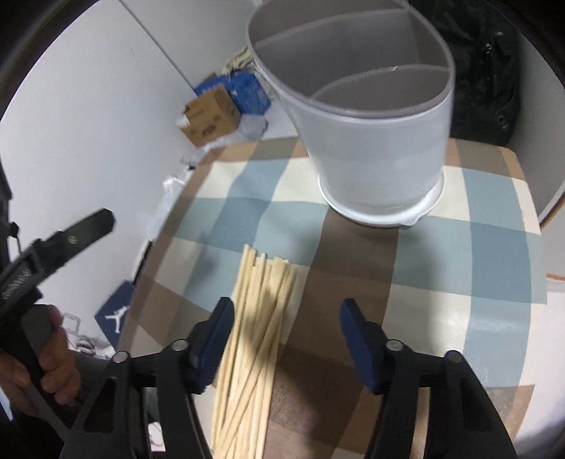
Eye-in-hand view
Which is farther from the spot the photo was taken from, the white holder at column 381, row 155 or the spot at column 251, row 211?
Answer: spot at column 251, row 211
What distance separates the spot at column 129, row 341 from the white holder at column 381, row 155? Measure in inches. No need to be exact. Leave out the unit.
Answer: 13
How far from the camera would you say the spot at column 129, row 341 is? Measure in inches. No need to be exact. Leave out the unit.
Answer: 8
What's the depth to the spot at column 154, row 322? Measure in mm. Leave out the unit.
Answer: 204
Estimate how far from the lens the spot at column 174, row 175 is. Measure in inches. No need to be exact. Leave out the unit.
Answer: 37
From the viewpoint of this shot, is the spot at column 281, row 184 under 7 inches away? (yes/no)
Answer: No
